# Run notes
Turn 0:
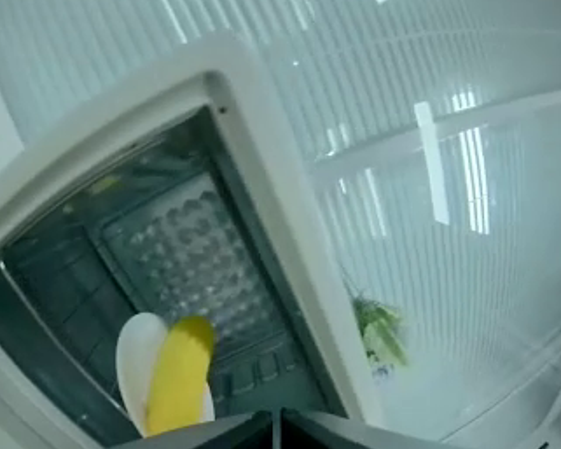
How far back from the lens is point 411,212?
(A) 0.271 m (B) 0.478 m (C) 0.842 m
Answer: (B)
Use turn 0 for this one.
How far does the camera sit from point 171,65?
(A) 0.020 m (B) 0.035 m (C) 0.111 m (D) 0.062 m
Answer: (C)
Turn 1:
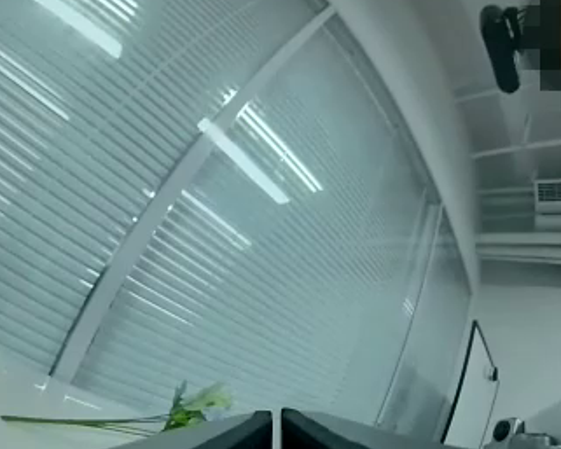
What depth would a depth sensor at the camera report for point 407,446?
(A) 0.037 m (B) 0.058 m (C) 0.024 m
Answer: (B)
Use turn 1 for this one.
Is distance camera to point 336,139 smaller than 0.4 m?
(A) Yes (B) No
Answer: (B)
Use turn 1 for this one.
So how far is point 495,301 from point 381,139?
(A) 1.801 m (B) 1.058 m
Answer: (A)
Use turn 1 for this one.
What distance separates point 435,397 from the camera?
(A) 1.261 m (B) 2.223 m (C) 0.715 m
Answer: (A)
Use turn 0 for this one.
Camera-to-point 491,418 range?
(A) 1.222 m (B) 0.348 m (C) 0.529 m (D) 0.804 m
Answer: (D)
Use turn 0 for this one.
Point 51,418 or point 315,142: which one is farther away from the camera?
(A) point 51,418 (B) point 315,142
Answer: (B)
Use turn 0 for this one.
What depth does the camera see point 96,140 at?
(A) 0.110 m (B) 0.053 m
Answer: (A)
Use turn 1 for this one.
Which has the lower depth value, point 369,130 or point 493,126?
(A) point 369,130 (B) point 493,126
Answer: (A)
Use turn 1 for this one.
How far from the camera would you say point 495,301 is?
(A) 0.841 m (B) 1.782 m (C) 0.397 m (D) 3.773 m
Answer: (B)
